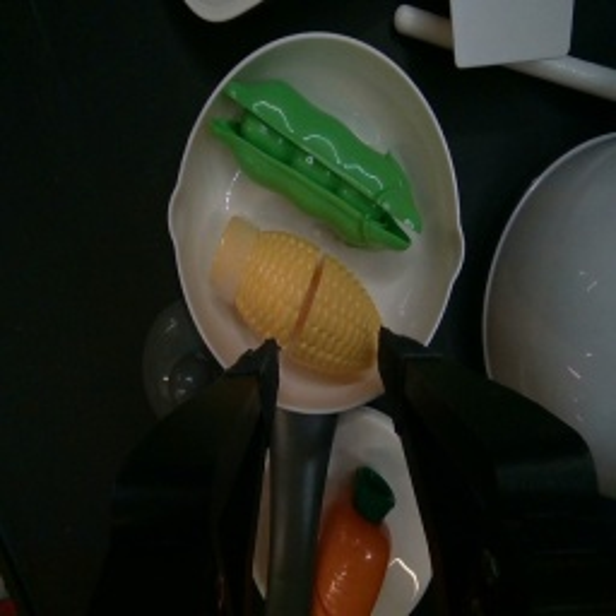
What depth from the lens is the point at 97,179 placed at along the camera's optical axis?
0.699 ft

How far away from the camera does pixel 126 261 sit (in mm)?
218

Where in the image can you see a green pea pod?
(323, 150)

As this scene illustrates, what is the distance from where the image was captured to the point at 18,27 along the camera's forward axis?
0.679 ft

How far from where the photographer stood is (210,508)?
7.1cm

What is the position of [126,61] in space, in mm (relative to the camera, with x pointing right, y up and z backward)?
(-100, 102, -206)

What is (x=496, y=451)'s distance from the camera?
7.3 centimetres

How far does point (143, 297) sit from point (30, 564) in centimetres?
15.6

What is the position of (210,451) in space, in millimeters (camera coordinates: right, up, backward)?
(-20, -22, -78)

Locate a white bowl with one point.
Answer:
[203, 169]

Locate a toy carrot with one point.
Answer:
[354, 545]

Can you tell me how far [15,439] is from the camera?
0.23m

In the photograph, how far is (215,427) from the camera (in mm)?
86

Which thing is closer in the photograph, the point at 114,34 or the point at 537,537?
the point at 537,537

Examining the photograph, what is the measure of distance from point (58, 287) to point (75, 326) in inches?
0.76

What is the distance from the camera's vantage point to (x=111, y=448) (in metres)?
0.23

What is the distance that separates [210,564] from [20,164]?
228 mm

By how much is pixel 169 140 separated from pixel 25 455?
17.3 centimetres

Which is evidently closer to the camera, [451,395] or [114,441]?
[451,395]
